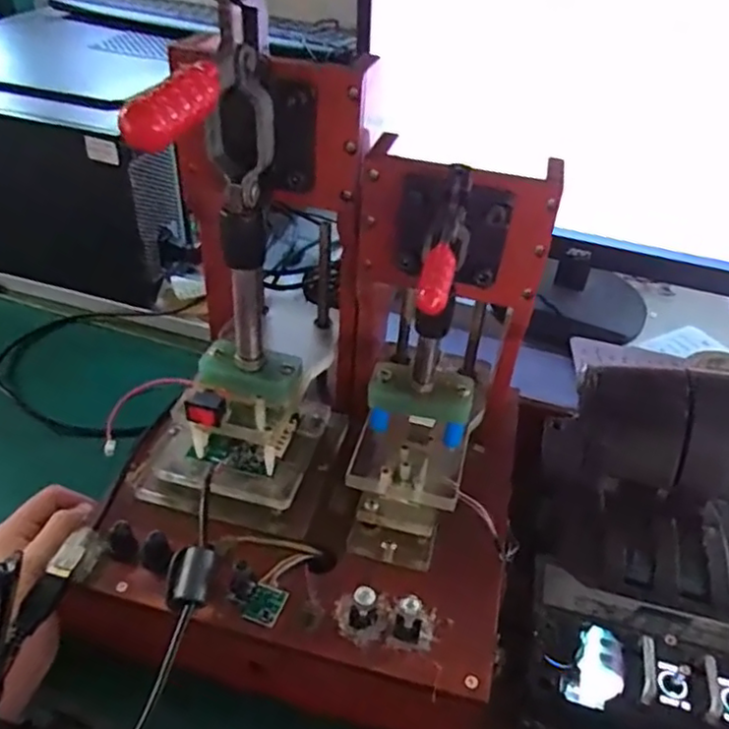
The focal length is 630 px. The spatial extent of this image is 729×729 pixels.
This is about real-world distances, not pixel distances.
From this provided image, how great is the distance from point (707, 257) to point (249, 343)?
47.4 centimetres

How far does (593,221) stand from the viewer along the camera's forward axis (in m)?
0.625

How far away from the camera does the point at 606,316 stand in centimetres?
68.4

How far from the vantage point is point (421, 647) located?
343 millimetres

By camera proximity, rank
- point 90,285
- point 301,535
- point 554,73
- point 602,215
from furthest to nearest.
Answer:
point 90,285 > point 602,215 > point 554,73 > point 301,535

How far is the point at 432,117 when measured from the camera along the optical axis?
60.4cm

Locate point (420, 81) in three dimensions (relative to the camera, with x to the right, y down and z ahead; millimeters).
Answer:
(53, -268, 592)

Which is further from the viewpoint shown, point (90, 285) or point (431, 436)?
point (90, 285)

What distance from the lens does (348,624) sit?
34.9 cm

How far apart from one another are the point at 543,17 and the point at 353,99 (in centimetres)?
31.8

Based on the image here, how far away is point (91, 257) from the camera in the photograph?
3.139ft

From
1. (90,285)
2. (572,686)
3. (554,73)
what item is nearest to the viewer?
(572,686)

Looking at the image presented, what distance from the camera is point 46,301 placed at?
2.324 ft

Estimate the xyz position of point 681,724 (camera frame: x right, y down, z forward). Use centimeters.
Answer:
(16.4, 18.7, 33.0)

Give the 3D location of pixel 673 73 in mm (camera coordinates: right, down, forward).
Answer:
(270, -255, 544)

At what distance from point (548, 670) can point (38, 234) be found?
2.783 ft

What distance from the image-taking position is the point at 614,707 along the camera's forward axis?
33.6cm

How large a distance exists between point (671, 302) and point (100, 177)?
759mm

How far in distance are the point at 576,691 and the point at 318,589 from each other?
14.8cm

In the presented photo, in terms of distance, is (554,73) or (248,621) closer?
(248,621)

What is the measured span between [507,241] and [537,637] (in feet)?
0.730

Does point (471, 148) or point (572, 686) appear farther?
point (471, 148)

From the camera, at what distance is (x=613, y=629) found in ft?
1.204
